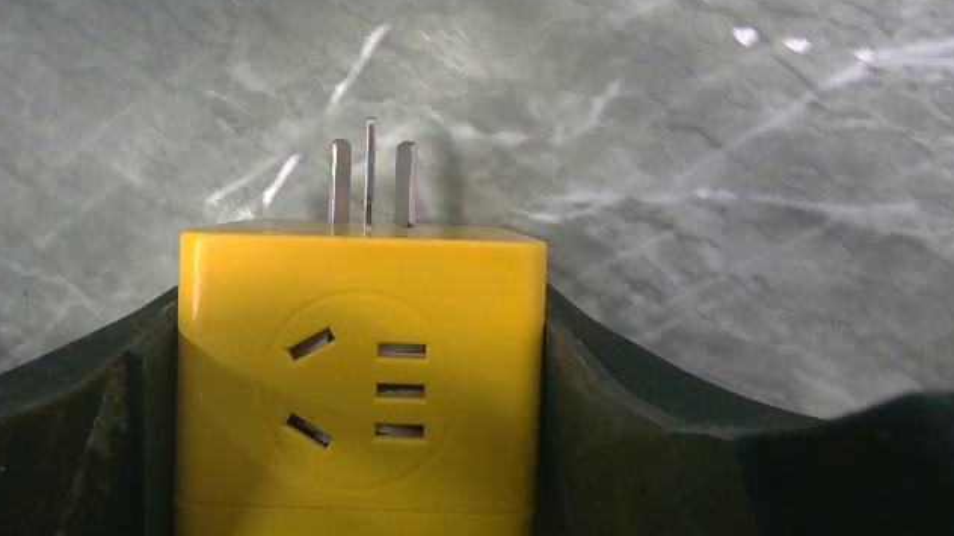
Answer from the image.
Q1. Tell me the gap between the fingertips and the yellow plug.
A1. 1.9 inches

